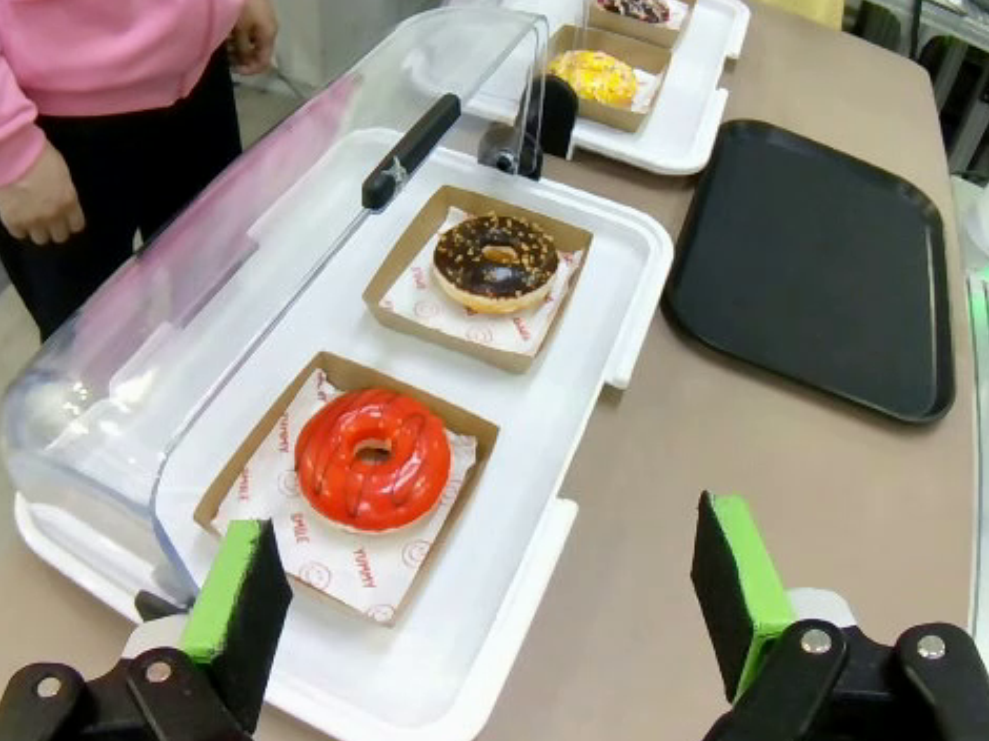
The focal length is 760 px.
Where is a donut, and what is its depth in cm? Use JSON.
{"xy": [371, 453], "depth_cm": 45.3}
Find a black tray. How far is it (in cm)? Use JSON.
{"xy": [811, 272], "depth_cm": 61.7}
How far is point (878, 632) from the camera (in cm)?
39.5
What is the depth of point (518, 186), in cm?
64.3
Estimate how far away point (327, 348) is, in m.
0.53
